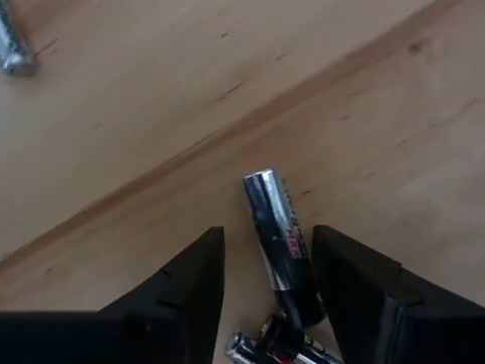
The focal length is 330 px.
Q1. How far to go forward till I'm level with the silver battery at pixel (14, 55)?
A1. 0.019 m

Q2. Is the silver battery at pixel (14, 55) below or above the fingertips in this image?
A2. Above

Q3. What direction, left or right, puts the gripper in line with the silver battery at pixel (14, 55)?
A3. Left

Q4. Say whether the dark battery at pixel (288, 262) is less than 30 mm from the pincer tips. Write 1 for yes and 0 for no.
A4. 1

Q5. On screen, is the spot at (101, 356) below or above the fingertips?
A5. Below

